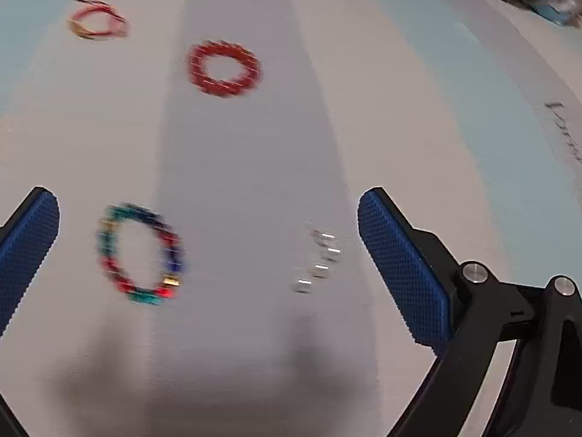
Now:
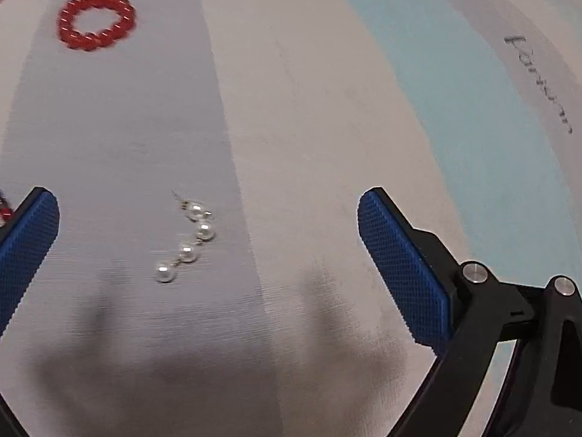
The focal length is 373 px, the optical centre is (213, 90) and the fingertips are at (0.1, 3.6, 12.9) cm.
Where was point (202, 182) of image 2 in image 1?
[327, 215]
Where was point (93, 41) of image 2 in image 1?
[225, 88]
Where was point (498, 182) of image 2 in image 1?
[531, 226]
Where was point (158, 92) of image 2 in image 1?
[288, 139]
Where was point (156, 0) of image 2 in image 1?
[273, 53]
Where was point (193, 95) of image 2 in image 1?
[315, 144]
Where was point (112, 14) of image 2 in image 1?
[237, 64]
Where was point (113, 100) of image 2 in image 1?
[252, 143]
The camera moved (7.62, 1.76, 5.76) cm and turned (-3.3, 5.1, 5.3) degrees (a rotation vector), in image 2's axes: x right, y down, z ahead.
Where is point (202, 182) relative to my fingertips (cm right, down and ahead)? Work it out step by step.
Same point in image 1: (327, 215)
Lens distortion: too large to triangulate
Estimated depth ≈ 21.3 cm
Right of the camera = (x - centre x) · depth / focal length = (202 - 213) · 21.3 / 373 = -0.6 cm
Down from the camera = (y - centre y) · depth / focal length = (182 - 90) · 21.3 / 373 = 5.3 cm
Offset = (right, down, depth) - fingertips = (-0.6, 5.3, 21.3) - (0.1, 3.6, 12.9) = (-0.7, 1.7, 8.4) cm
Would the fingertips close on that exact spot? no
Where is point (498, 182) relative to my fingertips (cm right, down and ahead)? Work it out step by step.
Same point in image 1: (531, 226)
Lens distortion: too large to triangulate
Estimated depth ≈ 21.3 cm
Right of the camera ≈ 21.5 cm
Down from the camera ≈ 7.0 cm
Offset = (right, down, depth) - fingertips = (21.5, 7.0, 21.3) - (0.1, 3.6, 12.9) = (21.4, 3.4, 8.4) cm
Would the fingertips close on that exact spot? no
